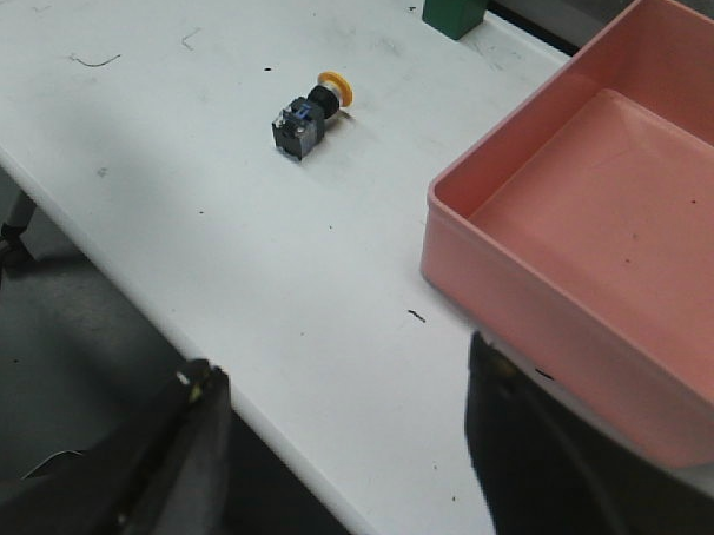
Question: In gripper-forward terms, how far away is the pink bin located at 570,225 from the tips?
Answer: Approx. 0.359 metres.

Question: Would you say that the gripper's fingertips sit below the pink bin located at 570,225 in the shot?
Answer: Yes.

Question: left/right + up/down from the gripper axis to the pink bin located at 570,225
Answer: Right by 0.190 metres, then down by 0.088 metres.

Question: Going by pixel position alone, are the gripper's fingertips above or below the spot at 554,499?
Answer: Above.

